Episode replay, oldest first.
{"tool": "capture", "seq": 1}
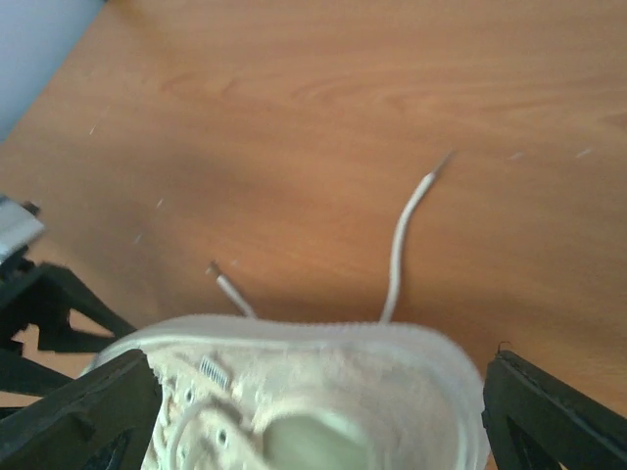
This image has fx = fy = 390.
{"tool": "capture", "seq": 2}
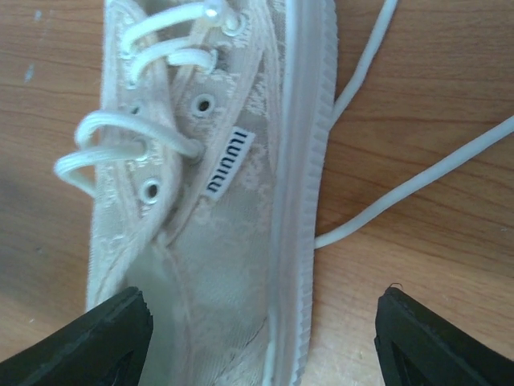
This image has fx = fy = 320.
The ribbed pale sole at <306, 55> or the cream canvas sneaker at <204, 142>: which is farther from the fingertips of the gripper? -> the ribbed pale sole
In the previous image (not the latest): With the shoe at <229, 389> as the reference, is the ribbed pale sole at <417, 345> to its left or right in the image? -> right
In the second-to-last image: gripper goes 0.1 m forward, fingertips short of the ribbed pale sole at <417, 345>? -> no
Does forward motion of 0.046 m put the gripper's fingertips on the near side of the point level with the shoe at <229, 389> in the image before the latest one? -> yes
